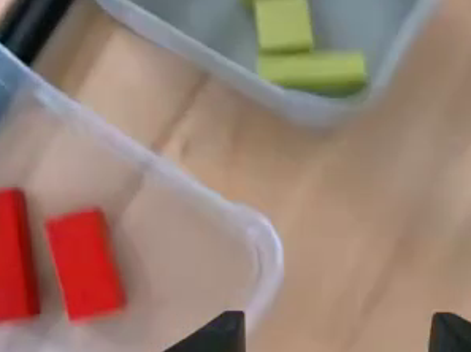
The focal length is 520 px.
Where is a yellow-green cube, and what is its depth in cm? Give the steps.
Location: (281, 8)
Endpoints: (257, 26), (309, 20)
Span in the image = sqrt((309 - 257)^2 + (26 - 20)^2) = 52 px
True span: about 3.0 cm
Distance = focal length * true span / span in the image = 520 * 3.0 / 52 = 30.0 cm
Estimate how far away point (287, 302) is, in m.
0.313
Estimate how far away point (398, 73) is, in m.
0.324
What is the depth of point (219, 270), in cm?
31.2
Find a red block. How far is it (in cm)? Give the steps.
Location: (76, 230)
Endpoints: (72, 215), (98, 314)
Span in the image = sqrt((98 - 72)^2 + (314 - 215)^2) = 102 px
True span: about 5.9 cm
Distance = focal length * true span / span in the image = 520 * 5.9 / 102 = 30.1 cm
